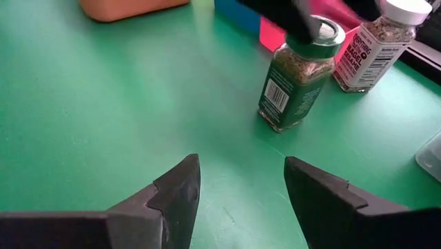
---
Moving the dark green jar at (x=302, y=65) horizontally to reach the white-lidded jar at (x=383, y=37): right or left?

right

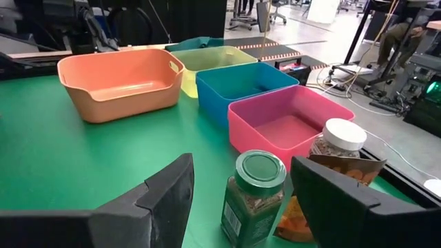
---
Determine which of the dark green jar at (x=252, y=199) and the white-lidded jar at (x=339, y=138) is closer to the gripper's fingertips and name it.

the dark green jar

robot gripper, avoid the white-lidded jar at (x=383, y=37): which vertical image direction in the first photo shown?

down

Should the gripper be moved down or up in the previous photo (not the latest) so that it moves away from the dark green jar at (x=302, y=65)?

down

